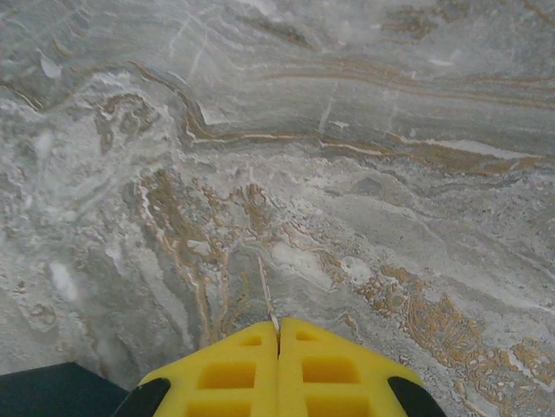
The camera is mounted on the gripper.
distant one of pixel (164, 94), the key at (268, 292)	pixel (164, 94)
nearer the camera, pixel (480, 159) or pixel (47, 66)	pixel (480, 159)
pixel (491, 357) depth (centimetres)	16.8
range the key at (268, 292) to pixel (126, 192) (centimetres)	11.9
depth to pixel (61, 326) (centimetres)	22.1
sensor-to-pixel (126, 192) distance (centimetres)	23.8
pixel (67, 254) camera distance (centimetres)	23.5
